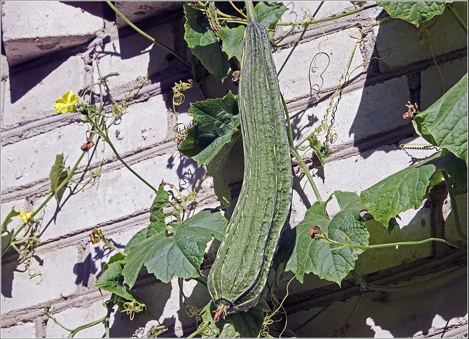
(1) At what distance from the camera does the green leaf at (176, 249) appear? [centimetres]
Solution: 75.7 cm
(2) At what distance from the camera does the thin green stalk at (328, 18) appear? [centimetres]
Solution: 83.1 cm
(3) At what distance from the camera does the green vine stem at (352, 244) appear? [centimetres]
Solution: 68.9 cm
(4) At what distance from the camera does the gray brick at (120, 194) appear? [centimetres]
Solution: 92.6 cm
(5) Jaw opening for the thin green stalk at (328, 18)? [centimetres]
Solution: 0.4 cm
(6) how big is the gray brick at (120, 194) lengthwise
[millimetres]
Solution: 269 mm
